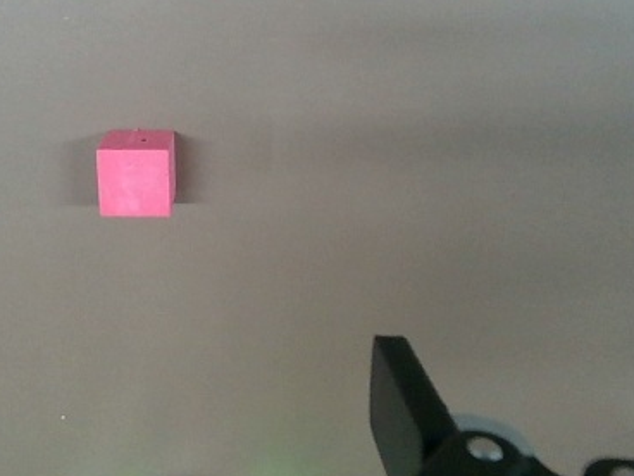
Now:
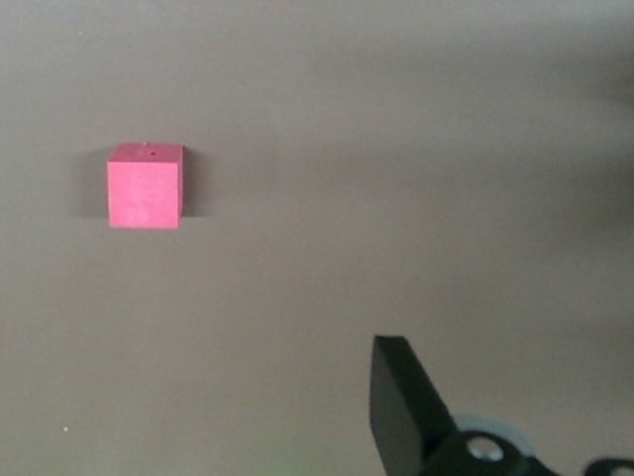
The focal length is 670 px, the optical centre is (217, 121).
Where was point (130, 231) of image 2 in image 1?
[121, 220]
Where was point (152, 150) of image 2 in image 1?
[143, 137]
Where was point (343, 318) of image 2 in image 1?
[341, 303]
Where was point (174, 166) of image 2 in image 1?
[165, 153]
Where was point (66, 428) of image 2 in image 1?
[63, 416]
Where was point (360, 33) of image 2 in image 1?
[355, 13]
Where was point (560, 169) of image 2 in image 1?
[561, 150]
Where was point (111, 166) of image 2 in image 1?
[100, 154]
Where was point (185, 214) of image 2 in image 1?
[177, 201]
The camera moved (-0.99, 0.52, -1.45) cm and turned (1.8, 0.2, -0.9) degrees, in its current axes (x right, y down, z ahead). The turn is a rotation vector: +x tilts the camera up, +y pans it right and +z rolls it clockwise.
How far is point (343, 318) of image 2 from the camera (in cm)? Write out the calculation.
Match in image 1: (341, 303)
Lens distortion: small
With the camera's turn undone = (341, 303) rotated by (-1.8, -0.2, 0.9) degrees = (337, 328)
Disparity in y = 328 − 318 = 10 px
Pixels from centre = 328 − 121 = 207 px
Depth = (focal length × move down − pixels from centre × move ahead) / disparity = (670 × 0.52 − 207 × (-1.45)) / 10 = (348.4 − (-300.15)) / 10 = 648.55 / 10 = 64.9 cm
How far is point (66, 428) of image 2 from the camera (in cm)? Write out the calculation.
Match in image 1: (63, 416)
Lens distortion: small
With the camera's turn undone = (63, 416) rotated by (-1.8, -0.2, 0.9) degrees = (53, 439)
Disparity in x = 53 − 66 = -13 px
Pixels from centre = 53 − 217 = -164 px
Depth = (focal length × move right − pixels from centre × move ahead) / disparity = (670 × (-0.99) − (-164) × (-1.45)) / (-13) = (-663.3 − 237.8) / (-13) = -901.1 / (-13) = 69.3 cm
